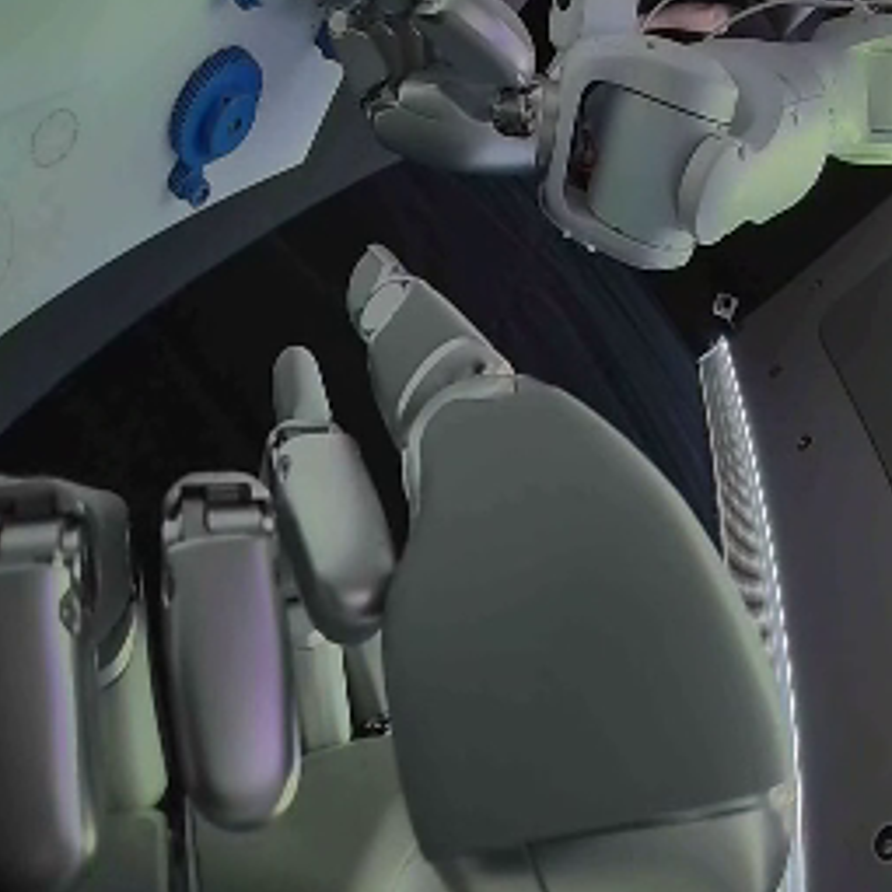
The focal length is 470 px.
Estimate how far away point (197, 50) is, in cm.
18.4
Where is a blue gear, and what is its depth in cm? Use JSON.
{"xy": [211, 110], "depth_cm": 20.9}
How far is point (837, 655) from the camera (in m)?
1.124
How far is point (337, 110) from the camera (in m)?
0.375
